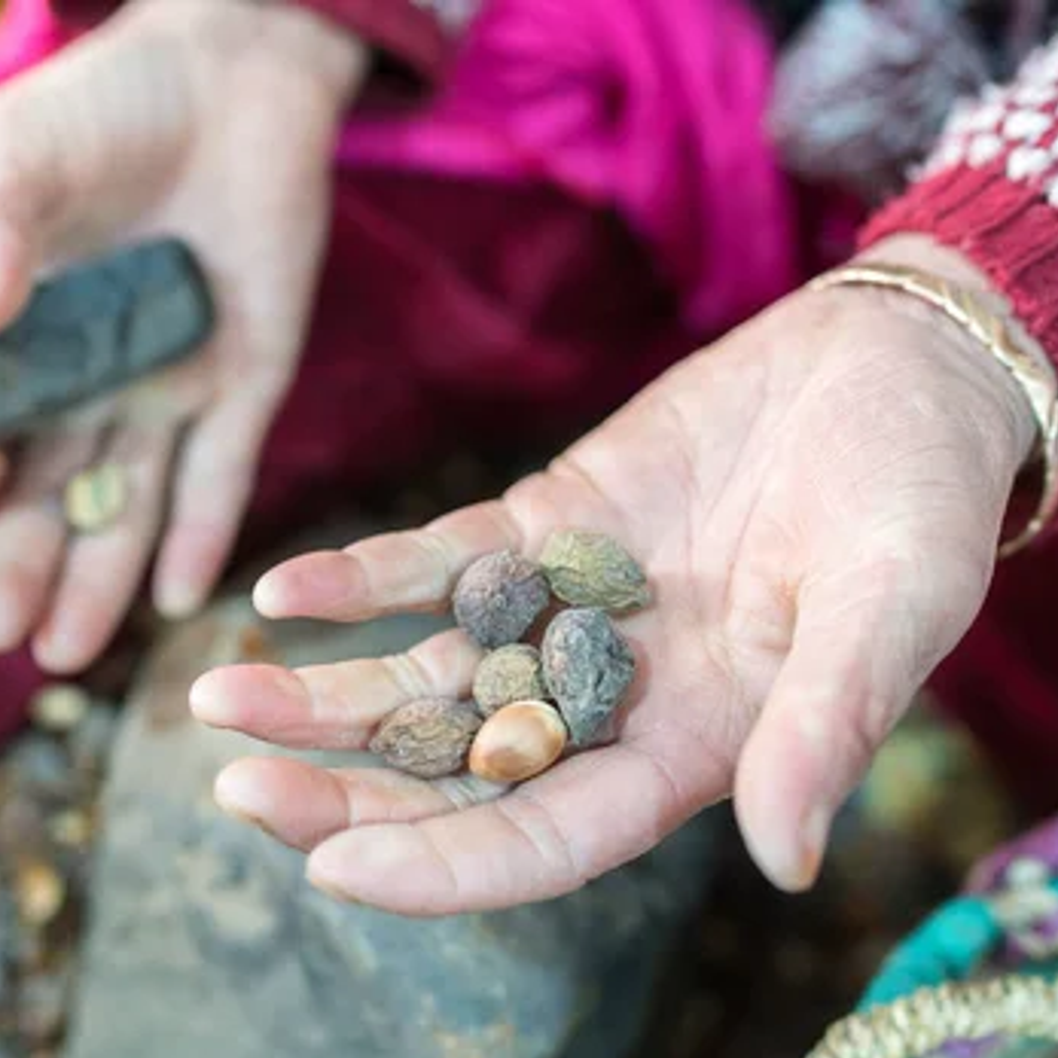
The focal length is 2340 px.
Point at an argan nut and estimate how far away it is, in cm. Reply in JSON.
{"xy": [586, 669], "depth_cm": 44.6}
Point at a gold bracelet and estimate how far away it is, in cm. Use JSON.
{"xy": [1001, 352], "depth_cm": 46.6}
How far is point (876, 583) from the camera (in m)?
0.409
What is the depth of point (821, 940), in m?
0.623
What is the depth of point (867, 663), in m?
0.398
